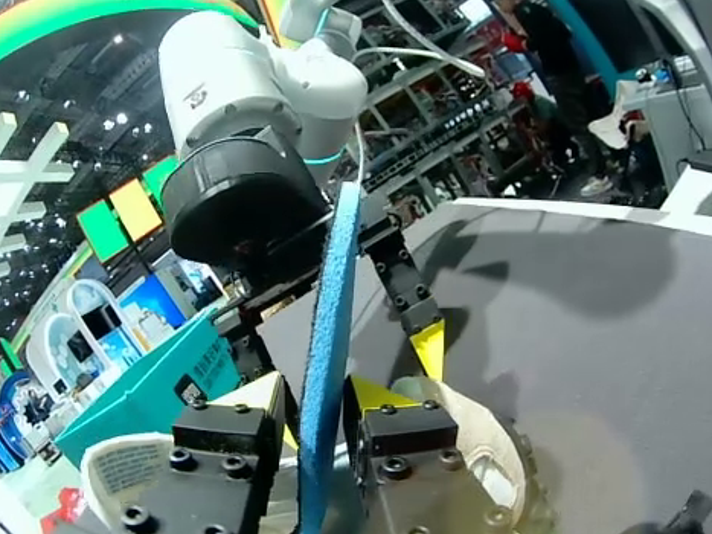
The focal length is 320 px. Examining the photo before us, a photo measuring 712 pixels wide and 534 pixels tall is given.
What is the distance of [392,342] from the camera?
15.70 inches

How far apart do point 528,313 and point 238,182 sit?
280 mm

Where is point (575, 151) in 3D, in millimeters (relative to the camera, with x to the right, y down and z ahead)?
(2041, -1023, 2323)

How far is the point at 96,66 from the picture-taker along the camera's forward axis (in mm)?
2963

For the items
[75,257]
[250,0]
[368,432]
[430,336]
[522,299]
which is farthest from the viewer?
[75,257]

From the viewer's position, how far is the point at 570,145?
2.324 metres

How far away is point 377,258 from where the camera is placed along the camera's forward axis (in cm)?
17.7

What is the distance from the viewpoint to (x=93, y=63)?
112.96 inches

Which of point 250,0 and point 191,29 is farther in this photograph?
point 250,0

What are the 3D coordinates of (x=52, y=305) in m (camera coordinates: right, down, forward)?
(-5.188, 0.733, 3.688)

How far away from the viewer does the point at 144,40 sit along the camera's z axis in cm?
316.4

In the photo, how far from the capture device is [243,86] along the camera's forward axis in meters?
0.190

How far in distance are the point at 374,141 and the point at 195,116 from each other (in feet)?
7.148

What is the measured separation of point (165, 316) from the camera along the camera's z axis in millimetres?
5481

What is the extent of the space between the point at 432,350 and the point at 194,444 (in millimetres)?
120

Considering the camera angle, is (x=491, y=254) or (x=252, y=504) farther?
(x=491, y=254)

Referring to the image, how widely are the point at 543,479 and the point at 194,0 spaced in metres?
5.296

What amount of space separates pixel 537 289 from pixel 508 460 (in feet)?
0.849

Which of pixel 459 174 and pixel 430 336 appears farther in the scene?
pixel 459 174

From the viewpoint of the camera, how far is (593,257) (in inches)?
10.80

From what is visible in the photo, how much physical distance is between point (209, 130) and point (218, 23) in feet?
0.457

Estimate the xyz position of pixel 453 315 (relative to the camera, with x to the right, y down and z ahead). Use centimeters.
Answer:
(11.6, 5.7, 36.9)

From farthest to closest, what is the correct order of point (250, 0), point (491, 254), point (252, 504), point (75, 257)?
point (75, 257), point (250, 0), point (491, 254), point (252, 504)
